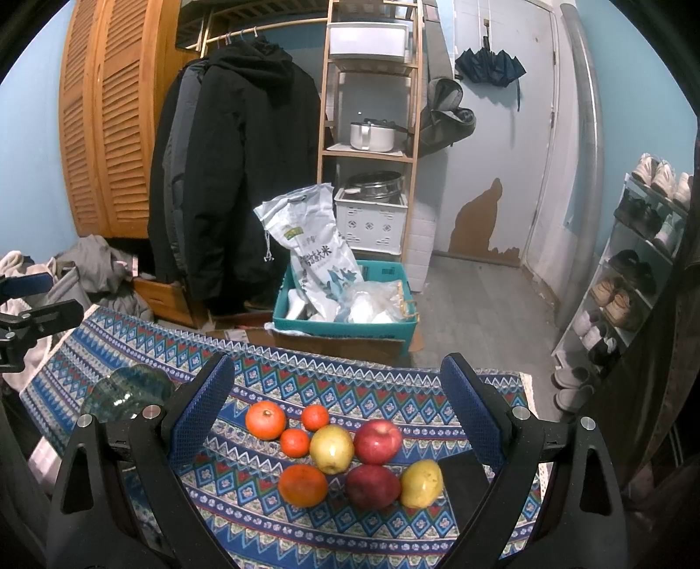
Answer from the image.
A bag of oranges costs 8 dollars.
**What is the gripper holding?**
The gripper isn't holding anything.

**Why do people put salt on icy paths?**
Salt lowers the freezing point of water, which helps the ice melt.

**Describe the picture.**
Several fruits lie on a patterned blue cloth in front of a gripper, with hanging coats, a shelf, a teal bin and a shoe rack behind them.

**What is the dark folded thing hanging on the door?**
An umbrella

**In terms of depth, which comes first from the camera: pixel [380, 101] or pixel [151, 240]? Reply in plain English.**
Pixel [151, 240] is closer to the camera.

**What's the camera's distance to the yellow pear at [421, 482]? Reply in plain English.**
Looks like 0.273 meters.

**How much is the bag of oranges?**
The bag of oranges costs 8 dollars.

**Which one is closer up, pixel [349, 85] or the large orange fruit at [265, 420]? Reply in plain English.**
Looks like the large orange fruit at [265, 420].

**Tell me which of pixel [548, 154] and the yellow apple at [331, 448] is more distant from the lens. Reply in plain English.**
Farther: pixel [548, 154]

